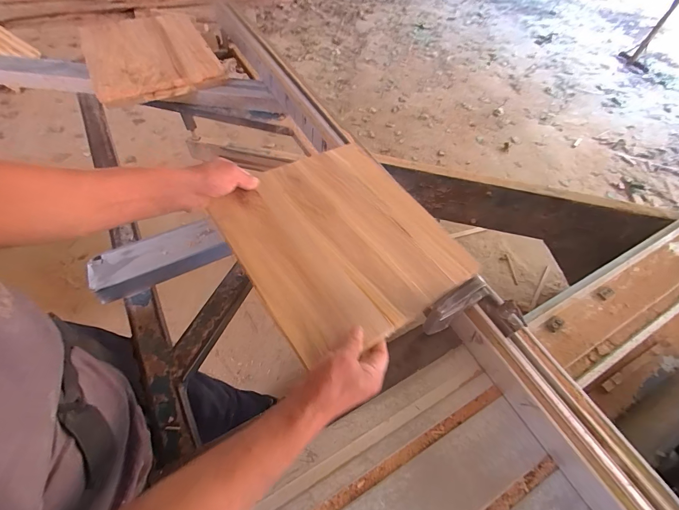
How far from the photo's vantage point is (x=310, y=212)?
531 mm

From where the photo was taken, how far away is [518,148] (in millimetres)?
2236

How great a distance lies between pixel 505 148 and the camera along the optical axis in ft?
7.259

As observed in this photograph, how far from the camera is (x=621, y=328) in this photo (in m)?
0.627

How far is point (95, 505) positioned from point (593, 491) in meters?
0.549

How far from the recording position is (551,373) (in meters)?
0.446

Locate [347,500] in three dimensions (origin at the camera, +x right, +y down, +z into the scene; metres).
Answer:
(0.010, 0.306, 0.406)

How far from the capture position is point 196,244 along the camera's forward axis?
0.605 metres

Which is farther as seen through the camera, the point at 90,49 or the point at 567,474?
the point at 90,49

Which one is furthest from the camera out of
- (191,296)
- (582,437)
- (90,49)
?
(191,296)

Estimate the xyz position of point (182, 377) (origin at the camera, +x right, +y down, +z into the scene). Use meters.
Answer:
(-0.247, 0.193, 0.515)

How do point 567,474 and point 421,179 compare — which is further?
point 421,179

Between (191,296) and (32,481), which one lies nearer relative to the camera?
(32,481)

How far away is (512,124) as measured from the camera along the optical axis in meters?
2.422

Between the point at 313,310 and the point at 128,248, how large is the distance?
1.284 ft

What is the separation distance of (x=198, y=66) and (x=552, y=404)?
3.616ft

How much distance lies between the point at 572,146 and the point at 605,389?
2.197m

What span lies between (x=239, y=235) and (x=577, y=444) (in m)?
0.524

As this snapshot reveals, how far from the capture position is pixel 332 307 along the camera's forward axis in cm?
43.6

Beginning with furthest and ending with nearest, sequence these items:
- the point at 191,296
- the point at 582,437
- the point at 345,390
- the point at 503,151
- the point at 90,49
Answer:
the point at 503,151 → the point at 191,296 → the point at 90,49 → the point at 582,437 → the point at 345,390

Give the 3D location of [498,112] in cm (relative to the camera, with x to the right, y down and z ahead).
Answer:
(119.2, -107.1, 245.7)

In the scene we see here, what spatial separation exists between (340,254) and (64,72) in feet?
3.372

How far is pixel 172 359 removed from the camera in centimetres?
52.7
